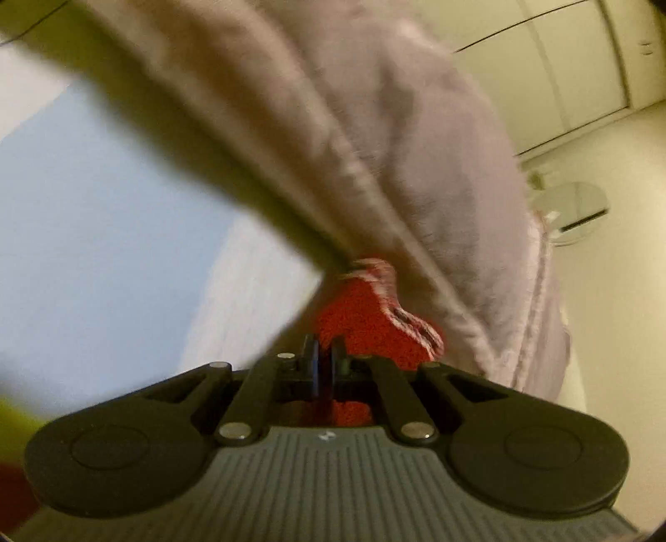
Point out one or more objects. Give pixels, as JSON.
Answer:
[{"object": "red sock", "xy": [366, 321]}]

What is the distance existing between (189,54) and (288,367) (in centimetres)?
15.2

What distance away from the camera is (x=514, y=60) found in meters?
1.168

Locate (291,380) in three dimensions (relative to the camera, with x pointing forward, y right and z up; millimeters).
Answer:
(99, -12, -36)

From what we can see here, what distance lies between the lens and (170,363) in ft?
0.390

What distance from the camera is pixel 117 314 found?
0.348 feet

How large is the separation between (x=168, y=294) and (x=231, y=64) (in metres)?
0.113

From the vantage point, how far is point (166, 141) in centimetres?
14.6

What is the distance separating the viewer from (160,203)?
0.136 m

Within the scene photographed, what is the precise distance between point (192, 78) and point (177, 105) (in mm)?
37

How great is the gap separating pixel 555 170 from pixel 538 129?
31.8cm

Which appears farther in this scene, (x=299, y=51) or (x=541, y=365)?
(x=541, y=365)

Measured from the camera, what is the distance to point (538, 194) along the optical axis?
1.412 metres

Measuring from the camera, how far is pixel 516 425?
5.6cm

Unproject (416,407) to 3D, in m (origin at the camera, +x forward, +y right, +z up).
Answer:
(0.070, 0.022, -0.034)

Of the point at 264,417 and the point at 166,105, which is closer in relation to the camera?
the point at 264,417

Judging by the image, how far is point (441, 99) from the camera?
16.9 cm

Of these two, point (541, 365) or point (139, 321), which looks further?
point (541, 365)
